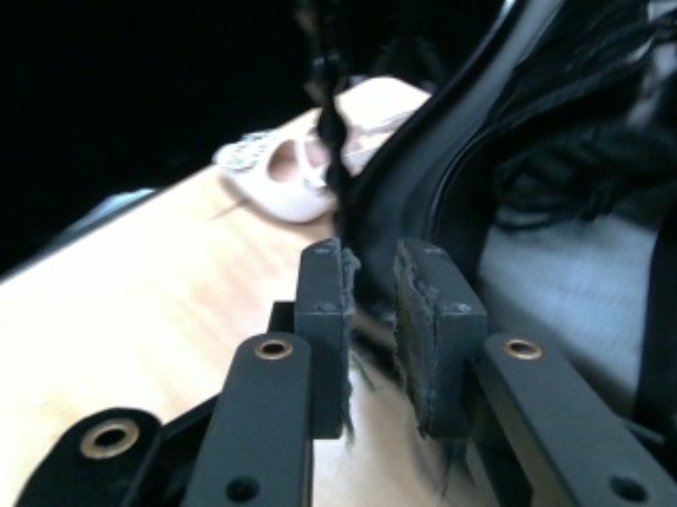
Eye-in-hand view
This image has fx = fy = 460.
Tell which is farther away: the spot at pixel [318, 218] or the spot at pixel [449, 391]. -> the spot at pixel [318, 218]
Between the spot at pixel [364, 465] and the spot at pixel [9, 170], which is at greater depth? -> the spot at pixel [9, 170]
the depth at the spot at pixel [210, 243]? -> 410 mm
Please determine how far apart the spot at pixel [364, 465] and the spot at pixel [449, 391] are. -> 221 mm
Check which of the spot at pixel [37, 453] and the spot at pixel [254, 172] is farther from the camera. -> the spot at pixel [254, 172]
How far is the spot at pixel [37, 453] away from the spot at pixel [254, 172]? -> 270 mm
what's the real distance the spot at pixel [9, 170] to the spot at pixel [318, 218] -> 414 mm
